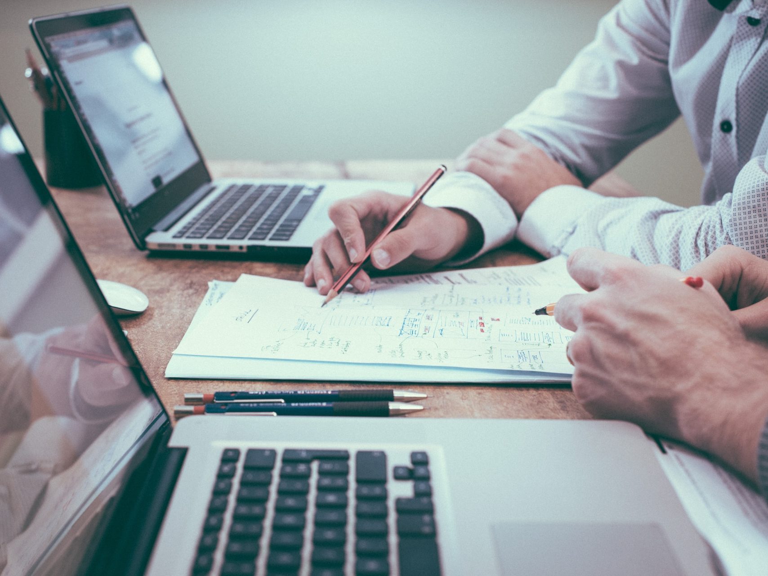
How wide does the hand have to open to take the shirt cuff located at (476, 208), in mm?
about 77 mm
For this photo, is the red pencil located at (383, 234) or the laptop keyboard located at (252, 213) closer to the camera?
the red pencil
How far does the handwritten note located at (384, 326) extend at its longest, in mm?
about 253 mm
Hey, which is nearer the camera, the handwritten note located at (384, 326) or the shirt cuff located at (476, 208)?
the handwritten note
